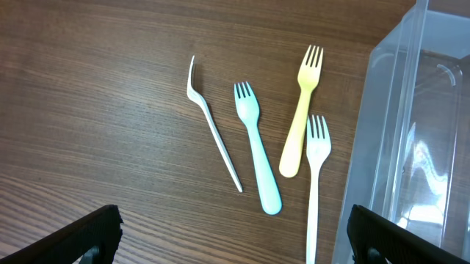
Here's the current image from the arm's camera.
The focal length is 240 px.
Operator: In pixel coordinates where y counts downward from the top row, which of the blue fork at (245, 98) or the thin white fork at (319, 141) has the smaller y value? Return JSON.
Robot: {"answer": "the blue fork"}
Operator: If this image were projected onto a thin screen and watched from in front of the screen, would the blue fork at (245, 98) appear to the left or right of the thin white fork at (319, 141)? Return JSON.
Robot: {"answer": "left"}
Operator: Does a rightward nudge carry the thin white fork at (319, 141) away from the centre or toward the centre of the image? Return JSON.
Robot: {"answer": "away from the centre"}
